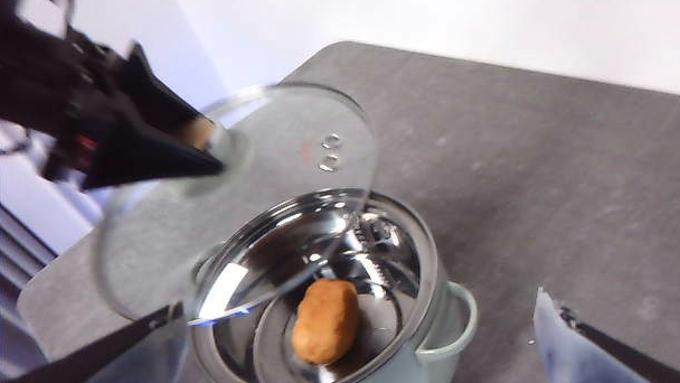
**Counting objects from the left edge of the photo, would the brown potato near <324, 319> be counted before the steamer near <431, 338>?
1: no
2: yes**
2

**If the steamer near <431, 338> were in the middle of the frame, which direction, right or left, would the camera turn to put the brown potato near <324, 319> there instead?
1: left
2: right**
1

